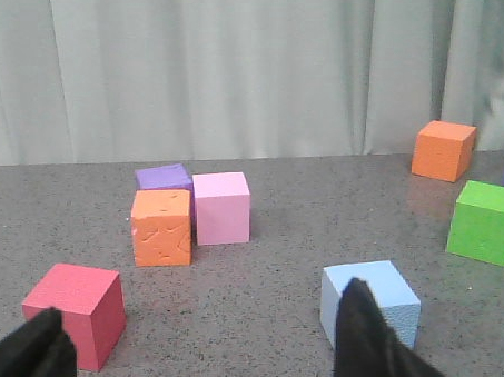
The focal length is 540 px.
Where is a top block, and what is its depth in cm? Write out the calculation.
Location: (444, 144)
Endpoints: (437, 178), (449, 122)
Size in the image = √((449 - 437)² + (178 - 122)²) = 57 px
True size ≈ 7.9 cm
Depth = focal length × true size / size in the image = 540 × 7.9 / 57 = 74.8 cm
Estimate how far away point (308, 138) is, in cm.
82.3
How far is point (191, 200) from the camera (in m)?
0.621
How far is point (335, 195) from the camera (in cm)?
71.8
